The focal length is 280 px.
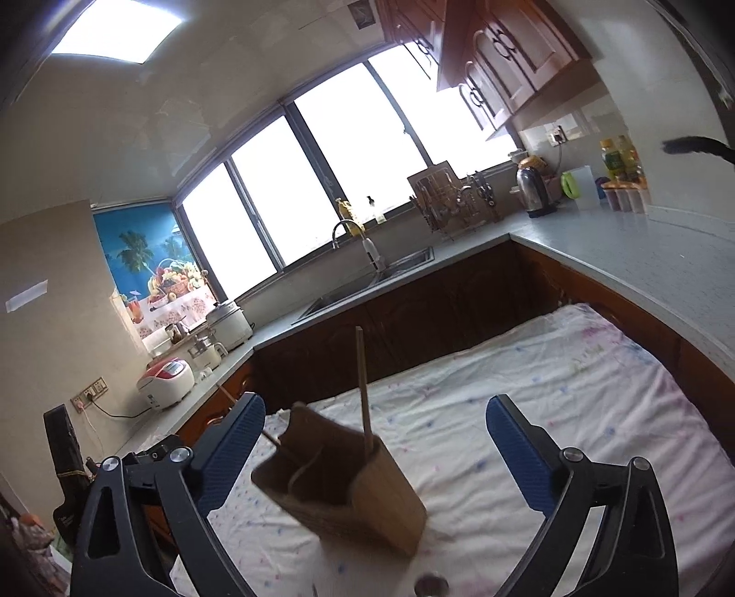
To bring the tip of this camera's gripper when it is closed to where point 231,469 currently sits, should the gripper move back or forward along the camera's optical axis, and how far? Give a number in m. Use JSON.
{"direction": "back", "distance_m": 0.053}

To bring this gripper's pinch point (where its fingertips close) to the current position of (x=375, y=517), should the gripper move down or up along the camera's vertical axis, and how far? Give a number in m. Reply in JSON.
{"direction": "down", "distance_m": 0.136}

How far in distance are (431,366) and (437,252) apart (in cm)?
93.4

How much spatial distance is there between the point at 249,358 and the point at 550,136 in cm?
205.8

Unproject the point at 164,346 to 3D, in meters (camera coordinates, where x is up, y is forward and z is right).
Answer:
(-0.203, 1.455, -1.353)

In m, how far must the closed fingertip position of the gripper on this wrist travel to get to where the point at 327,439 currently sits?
0.155

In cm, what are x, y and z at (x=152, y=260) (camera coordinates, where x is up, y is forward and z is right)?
(41.3, 164.4, -169.1)

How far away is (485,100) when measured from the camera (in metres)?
1.037

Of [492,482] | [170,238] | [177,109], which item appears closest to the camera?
[492,482]

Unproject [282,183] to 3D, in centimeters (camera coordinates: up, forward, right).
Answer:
(97.1, 186.7, -67.8)

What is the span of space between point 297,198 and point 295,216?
13.3cm

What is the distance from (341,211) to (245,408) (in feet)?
5.696

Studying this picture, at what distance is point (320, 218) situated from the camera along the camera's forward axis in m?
1.918

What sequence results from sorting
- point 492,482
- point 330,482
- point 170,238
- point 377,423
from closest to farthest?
point 330,482, point 492,482, point 377,423, point 170,238

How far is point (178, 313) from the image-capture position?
175.5cm

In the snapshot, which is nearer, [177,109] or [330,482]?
[330,482]

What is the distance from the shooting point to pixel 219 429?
0.263ft

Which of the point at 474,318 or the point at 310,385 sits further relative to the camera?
the point at 310,385

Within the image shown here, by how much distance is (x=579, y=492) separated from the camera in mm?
46

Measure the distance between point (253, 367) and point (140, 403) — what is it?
747mm

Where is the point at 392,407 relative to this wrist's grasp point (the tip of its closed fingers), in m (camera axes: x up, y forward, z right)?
(-0.129, 0.357, 0.032)

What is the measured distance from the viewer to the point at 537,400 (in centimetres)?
33.1

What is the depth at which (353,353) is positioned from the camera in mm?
1393

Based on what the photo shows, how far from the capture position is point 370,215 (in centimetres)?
172.4

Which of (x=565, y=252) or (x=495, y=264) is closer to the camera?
(x=565, y=252)

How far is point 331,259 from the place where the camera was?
187.1cm

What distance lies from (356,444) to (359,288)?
1.344m
